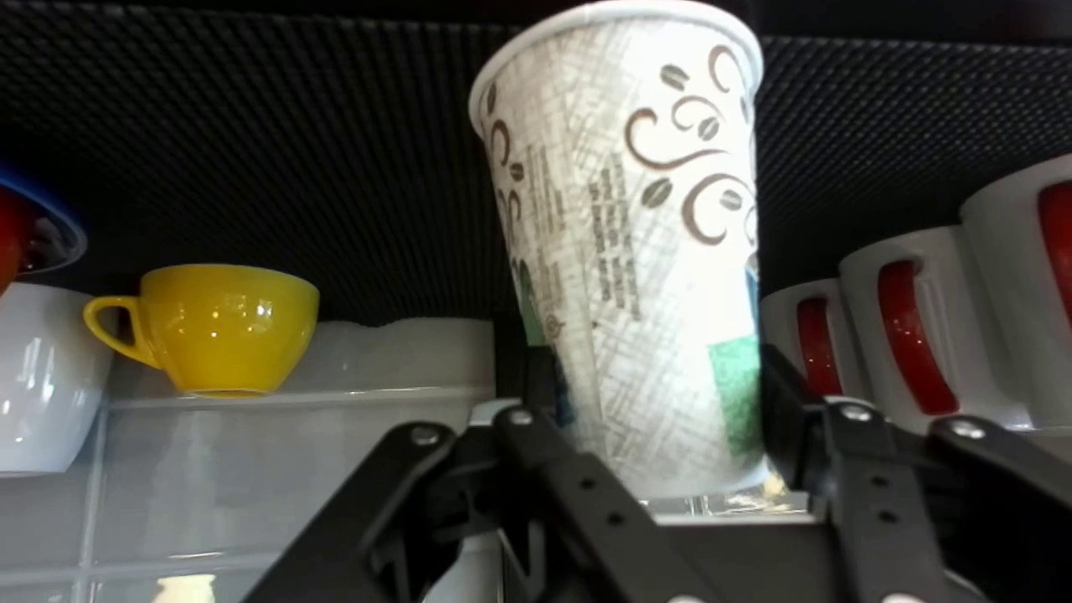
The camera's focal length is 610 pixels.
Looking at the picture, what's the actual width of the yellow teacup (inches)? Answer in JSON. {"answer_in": 2.8}
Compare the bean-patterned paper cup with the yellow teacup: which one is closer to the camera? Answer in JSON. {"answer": "bean-patterned paper cup"}
